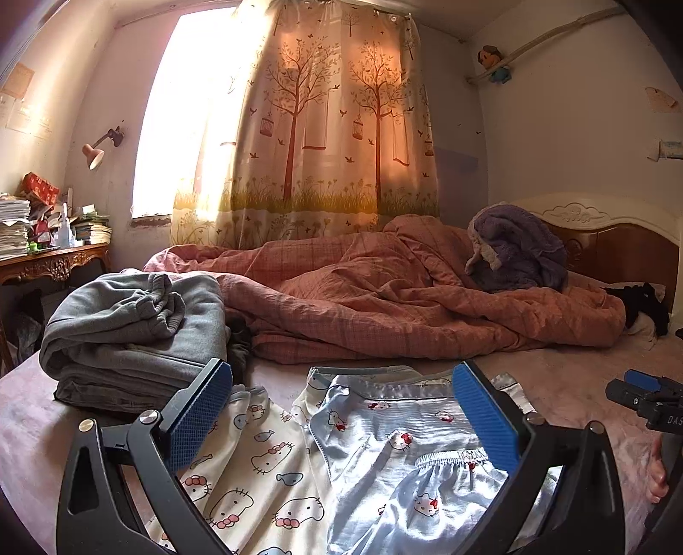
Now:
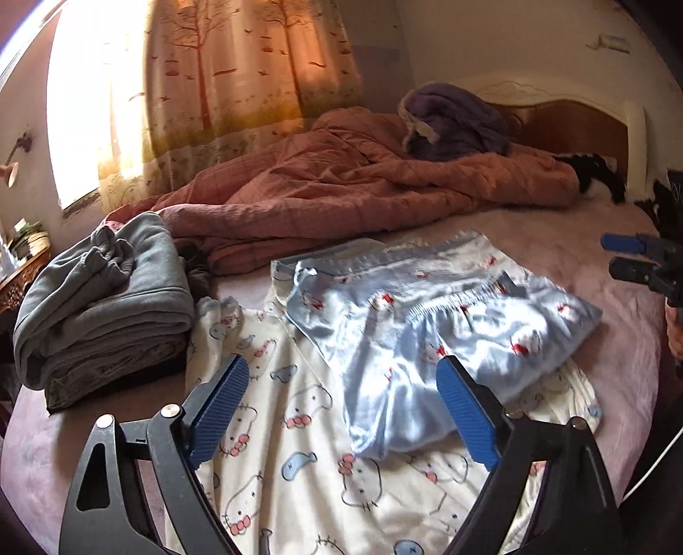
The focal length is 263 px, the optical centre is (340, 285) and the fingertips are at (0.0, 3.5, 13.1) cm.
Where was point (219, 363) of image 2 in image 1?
[234, 448]
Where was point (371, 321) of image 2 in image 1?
[384, 457]
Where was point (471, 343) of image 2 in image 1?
[463, 503]
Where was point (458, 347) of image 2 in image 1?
[450, 504]
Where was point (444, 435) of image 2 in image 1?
out of view
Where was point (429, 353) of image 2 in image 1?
[423, 503]
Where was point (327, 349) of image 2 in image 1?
[336, 469]
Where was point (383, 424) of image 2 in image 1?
[359, 549]
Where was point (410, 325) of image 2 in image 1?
[417, 471]
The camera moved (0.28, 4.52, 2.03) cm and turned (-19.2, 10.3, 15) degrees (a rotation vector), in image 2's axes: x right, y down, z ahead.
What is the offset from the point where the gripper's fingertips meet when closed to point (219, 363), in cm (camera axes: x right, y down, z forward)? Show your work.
Same point in image 1: (234, 448)
Lens distortion: too large to triangulate
Depth ≈ 21.8 cm
Right of the camera ≈ -11.3 cm
Down from the camera ≈ 7.3 cm
From the fingertips = (right, down, depth) - fingertips = (-11.3, 7.3, 21.8) - (0.0, 3.5, 13.1) = (-11.3, 3.8, 8.7) cm
Would closing now pinch that exact spot? no
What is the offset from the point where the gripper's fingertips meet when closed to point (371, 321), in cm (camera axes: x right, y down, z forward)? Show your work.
Same point in image 1: (384, 457)
Lens distortion: too large to triangulate
Depth ≈ 25.9 cm
Right of the camera = (x - centre x) · depth / focal length = (371 - 340) · 25.9 / 263 = 3.1 cm
Down from the camera = (y - centre y) · depth / focal length = (321 - 285) · 25.9 / 263 = 3.5 cm
From the fingertips = (right, down, depth) - fingertips = (3.1, 3.5, 25.9) - (0.0, 3.5, 13.1) = (3.1, 0.0, 12.8) cm
Would closing now pinch that exact spot? no
